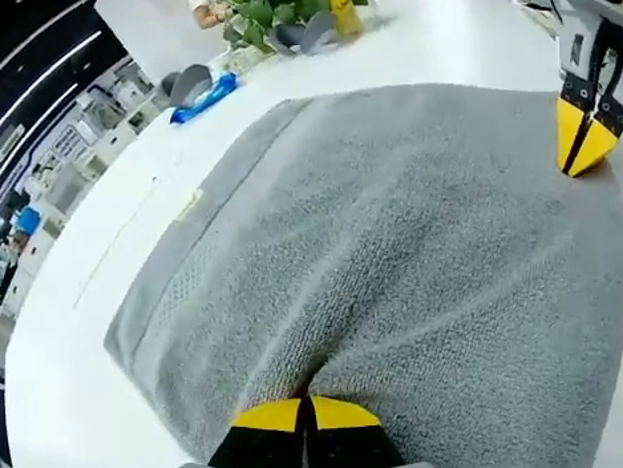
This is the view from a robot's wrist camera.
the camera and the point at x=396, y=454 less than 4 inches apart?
yes

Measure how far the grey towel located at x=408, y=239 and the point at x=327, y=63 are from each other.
41.0 centimetres

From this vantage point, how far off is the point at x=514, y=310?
10.0 centimetres

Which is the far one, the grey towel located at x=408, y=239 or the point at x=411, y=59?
the point at x=411, y=59

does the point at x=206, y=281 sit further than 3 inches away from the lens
yes

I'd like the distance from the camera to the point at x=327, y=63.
42.4 centimetres

